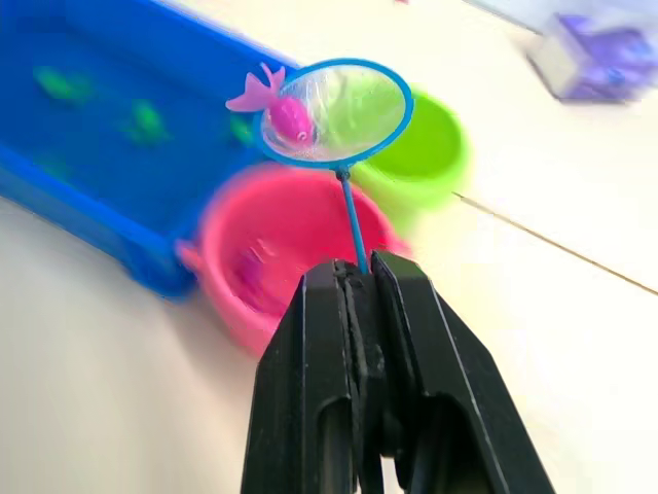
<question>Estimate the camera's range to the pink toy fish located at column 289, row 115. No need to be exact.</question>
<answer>~19 cm</answer>
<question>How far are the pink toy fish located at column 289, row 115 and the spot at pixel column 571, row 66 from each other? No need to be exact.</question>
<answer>~54 cm</answer>
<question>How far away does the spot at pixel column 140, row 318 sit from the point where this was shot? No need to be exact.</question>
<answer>~28 cm</answer>
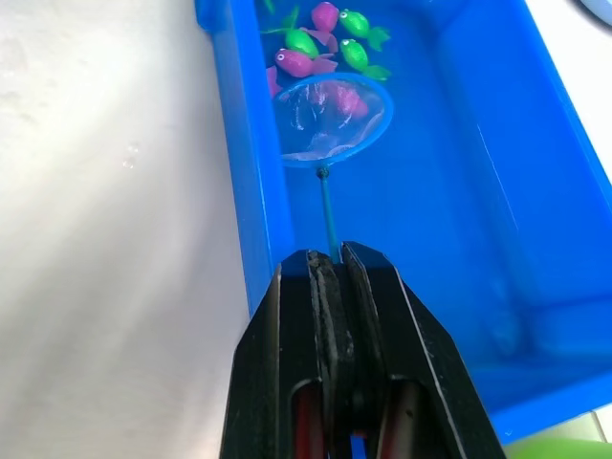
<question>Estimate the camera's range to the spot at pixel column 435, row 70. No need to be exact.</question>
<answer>~27 cm</answer>
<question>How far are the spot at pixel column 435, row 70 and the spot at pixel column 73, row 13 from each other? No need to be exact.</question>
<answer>~24 cm</answer>
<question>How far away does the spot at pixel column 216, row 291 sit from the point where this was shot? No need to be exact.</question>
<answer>~19 cm</answer>
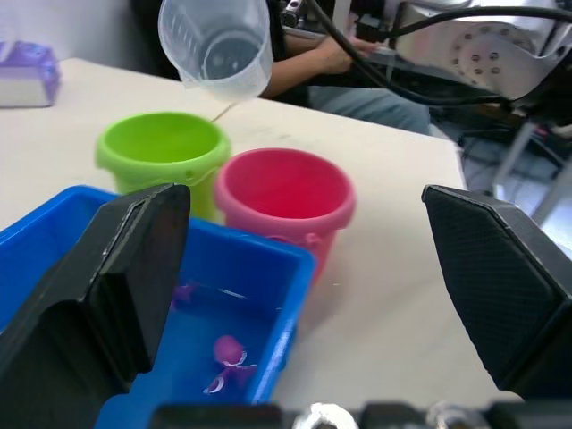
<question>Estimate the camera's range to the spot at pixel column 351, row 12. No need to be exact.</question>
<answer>~29 cm</answer>
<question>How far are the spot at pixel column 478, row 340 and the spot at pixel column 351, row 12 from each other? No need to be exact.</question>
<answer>~29 cm</answer>
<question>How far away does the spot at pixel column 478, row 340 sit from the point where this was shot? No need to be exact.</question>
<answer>~7 cm</answer>
